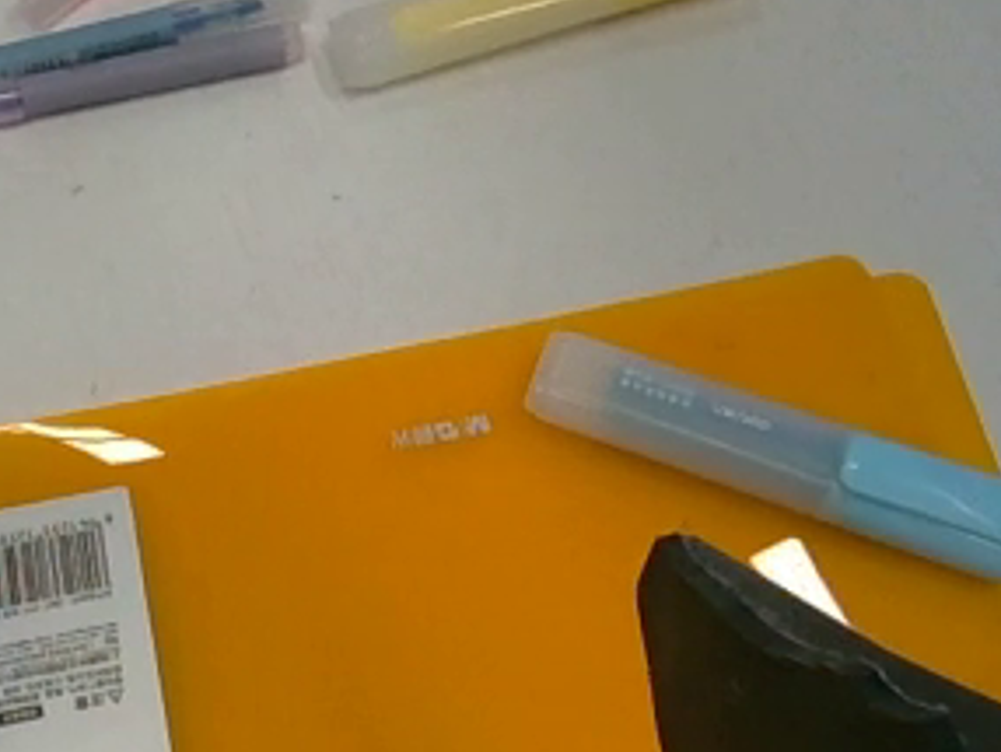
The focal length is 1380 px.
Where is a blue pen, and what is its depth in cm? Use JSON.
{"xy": [103, 43], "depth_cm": 39.1}
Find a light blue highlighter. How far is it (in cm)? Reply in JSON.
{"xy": [785, 456], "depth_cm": 31.4}
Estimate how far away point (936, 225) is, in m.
0.35
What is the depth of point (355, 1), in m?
0.40
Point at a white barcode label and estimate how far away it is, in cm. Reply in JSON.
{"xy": [64, 648], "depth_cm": 31.5}
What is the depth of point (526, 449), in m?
0.33
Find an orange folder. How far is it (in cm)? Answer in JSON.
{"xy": [523, 746], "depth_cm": 30.5}
